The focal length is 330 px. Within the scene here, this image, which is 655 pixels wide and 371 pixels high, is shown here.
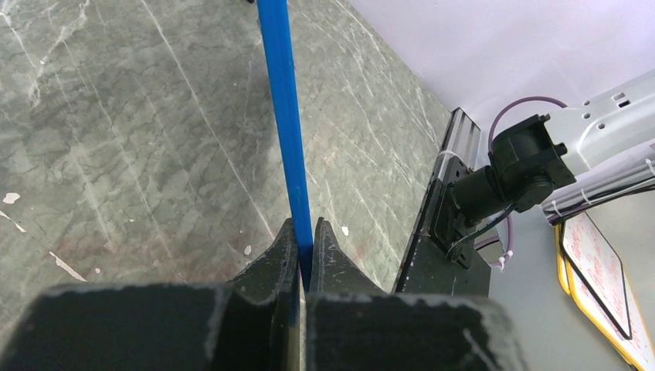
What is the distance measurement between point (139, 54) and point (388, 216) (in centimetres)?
29.0

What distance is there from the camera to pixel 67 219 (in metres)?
0.20

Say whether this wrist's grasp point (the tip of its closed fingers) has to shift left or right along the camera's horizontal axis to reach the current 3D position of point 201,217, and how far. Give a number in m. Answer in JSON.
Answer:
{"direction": "left", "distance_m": 0.086}

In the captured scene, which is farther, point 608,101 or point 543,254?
point 543,254

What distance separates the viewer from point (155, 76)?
28.0 centimetres

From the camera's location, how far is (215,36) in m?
0.35

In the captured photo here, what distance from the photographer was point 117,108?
24.7 cm

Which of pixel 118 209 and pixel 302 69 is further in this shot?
pixel 302 69

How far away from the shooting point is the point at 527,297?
478 millimetres

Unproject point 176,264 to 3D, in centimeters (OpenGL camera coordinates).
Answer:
(-10.0, -5.1, -22.0)

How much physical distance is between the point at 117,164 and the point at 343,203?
0.20m

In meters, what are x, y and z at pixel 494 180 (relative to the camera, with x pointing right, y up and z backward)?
(0.210, 0.009, -0.414)

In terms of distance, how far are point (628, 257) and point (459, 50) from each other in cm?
68.7

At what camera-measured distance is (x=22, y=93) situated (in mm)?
213

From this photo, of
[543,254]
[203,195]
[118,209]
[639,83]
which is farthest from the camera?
[543,254]

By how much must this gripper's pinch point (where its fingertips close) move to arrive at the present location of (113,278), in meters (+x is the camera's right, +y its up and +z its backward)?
(-0.120, -0.036, -0.046)

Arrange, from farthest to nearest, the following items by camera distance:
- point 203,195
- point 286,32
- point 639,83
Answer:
point 639,83, point 203,195, point 286,32

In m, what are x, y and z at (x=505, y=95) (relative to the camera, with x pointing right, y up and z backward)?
(0.346, 0.178, -0.640)

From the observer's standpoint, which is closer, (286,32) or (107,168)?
(286,32)

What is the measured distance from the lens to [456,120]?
638 mm

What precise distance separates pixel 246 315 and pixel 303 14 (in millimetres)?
519

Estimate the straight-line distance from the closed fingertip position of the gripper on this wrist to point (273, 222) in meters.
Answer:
0.14

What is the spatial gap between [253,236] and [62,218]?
0.401 feet

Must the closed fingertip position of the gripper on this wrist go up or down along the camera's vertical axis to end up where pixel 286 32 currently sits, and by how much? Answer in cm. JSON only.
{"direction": "up", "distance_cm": 5.1}

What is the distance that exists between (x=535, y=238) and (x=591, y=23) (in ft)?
1.19

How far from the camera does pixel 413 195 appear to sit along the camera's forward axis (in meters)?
0.43

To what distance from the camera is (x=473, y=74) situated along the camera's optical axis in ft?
2.10
